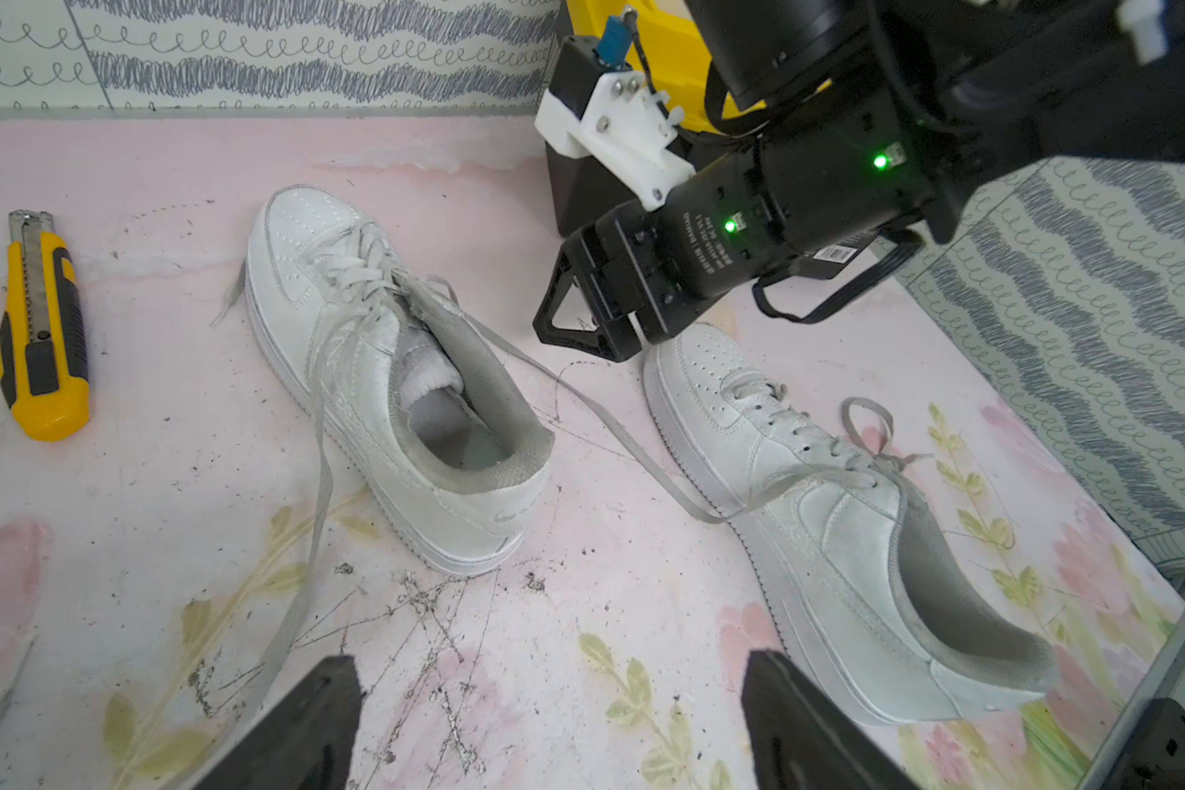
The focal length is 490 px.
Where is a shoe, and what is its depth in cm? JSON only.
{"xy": [885, 623], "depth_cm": 26.3}
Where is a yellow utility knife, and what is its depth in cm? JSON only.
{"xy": [41, 361], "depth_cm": 26.9}
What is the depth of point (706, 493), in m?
0.364
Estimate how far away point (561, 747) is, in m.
0.266
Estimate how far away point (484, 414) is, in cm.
28.1
